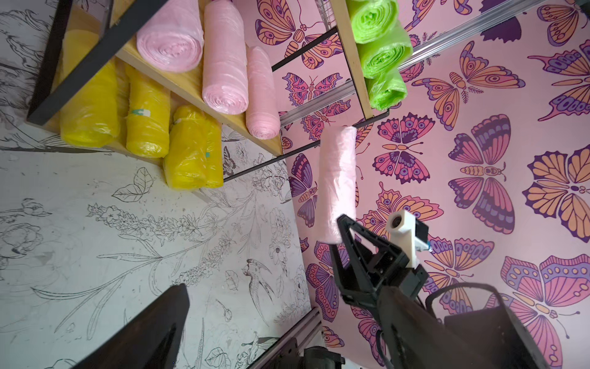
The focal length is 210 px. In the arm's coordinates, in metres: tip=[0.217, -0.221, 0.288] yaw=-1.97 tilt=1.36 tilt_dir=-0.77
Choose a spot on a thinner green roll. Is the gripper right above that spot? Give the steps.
Thinner green roll: pixel (388, 91)
Where the gripper would land: (40, 330)
Offset right in the picture ≈ 0.126 m
Offset up in the picture ≈ 0.270 m
Picture right, in the arm's axes = (cos(yaw), sin(yaw)) = (cos(-1.97), sin(-1.97)) = (-0.389, -0.921)
Picture up, in the arm's axes = (-sin(yaw), cos(yaw)) = (0.921, -0.389)
Move = offset right × picture right + offset up × picture up = 0.126 × (-0.389, -0.921) + 0.270 × (0.921, -0.389) = (0.200, -0.221) m
Target = tip + move = (0.217, -0.221) + (0.200, -0.221) = (0.417, -0.442) m
Length of the move = √(0.200² + (-0.221)²) = 0.298 m
Lined up (within 0.02 m)? 0.298 ≥ 0.02, so no
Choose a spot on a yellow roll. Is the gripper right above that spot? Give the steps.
Yellow roll: pixel (148, 118)
Where the gripper would land: (40, 330)
Offset right in the picture ≈ -0.033 m (measured in the arm's xy plane; from this camera angle, the point appears right of the landing spot)
Offset up in the picture ≈ 0.243 m
Picture right, in the arm's axes = (cos(yaw), sin(yaw)) = (cos(-1.97), sin(-1.97)) = (-0.389, -0.921)
Picture up, in the arm's axes = (-sin(yaw), cos(yaw)) = (0.921, -0.389)
Move = offset right × picture right + offset up × picture up = -0.033 × (-0.389, -0.921) + 0.243 × (0.921, -0.389) = (0.237, -0.064) m
Target = tip + move = (0.217, -0.221) + (0.237, -0.064) = (0.454, -0.285) m
Length of the move = √(0.237² + (-0.064)²) = 0.245 m
Lined up (within 0.02 m)? 0.245 ≥ 0.02, so no
